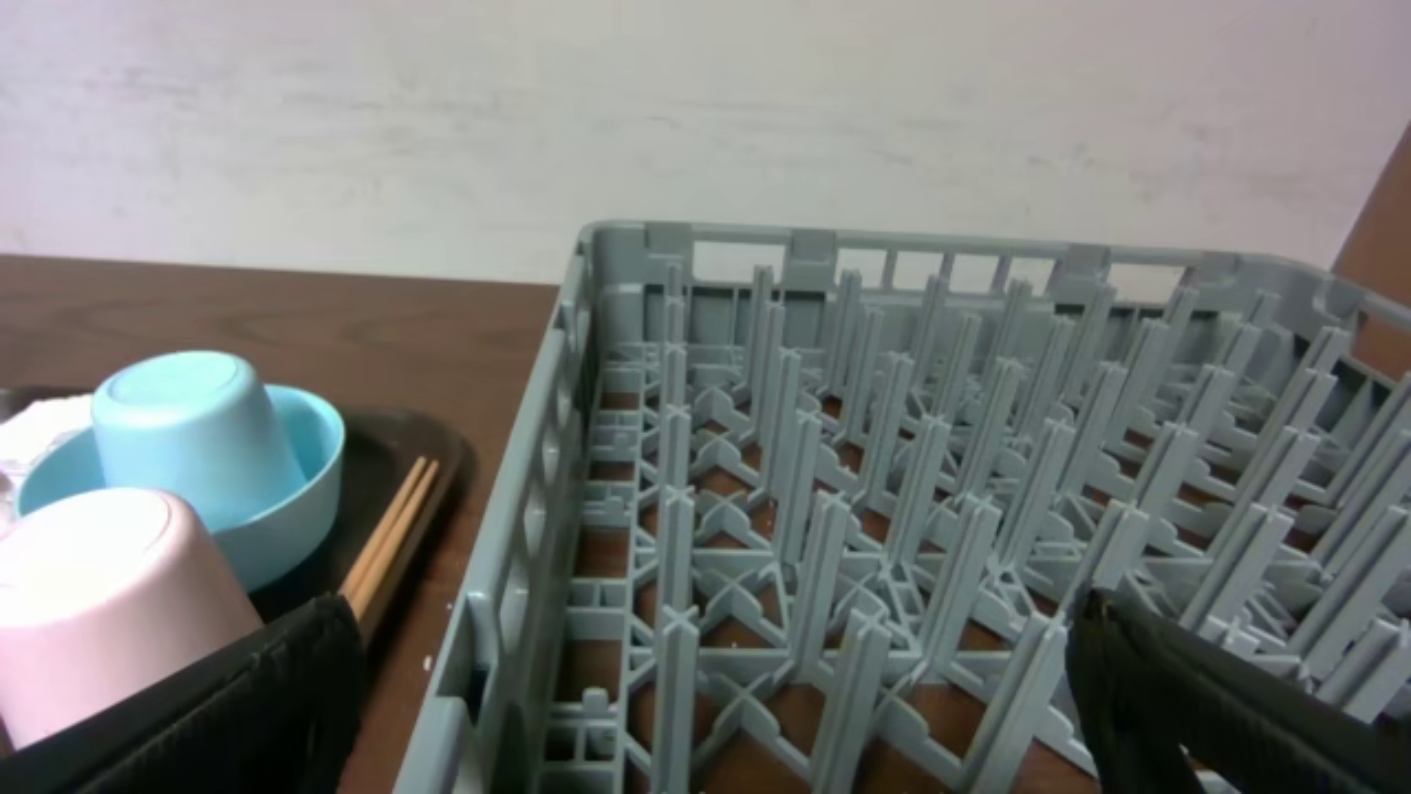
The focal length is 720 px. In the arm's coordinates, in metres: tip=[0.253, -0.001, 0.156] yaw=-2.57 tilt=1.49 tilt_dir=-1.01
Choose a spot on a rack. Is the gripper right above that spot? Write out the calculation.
Rack: at (927, 486)
Going straight down, the gripper lands: below the image
Gap right in the image ~ 0.101 m
Gap up in the image ~ 0.183 m
Image right, in the arm's axes = (cos(yaw), sin(yaw)) = (cos(-2.57), sin(-2.57)) = (-0.841, -0.541)
Image up, in the arm's axes = (-sin(yaw), cos(yaw)) = (0.541, -0.841)
Move = gap right * image right + gap up * image up = 0.101 * (-0.841, -0.541) + 0.183 * (0.541, -0.841) = (0.014, -0.209) m
Goal = tip + move = (0.253, -0.001) + (0.014, -0.209) = (0.267, -0.210) m
Length of the move = sqrt(0.014**2 + (-0.209)**2) = 0.209 m
Lined up (within 0.02 m)? 0.209 >= 0.02, so no
